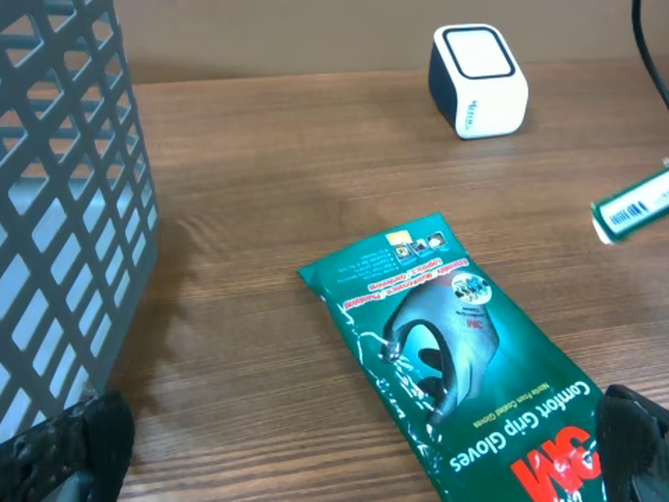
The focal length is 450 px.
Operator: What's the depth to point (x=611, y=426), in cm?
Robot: I'd estimate 8.4 centimetres.
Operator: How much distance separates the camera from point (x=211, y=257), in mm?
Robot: It's roughly 392 millimetres from the lens.
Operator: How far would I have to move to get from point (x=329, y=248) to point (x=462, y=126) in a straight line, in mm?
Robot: My estimate is 231 millimetres.
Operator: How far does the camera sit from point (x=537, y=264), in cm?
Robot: Looks like 38.4 centimetres.
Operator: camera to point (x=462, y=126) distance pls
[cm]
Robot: About 50.6 centimetres.
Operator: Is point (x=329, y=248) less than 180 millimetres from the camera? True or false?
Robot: False
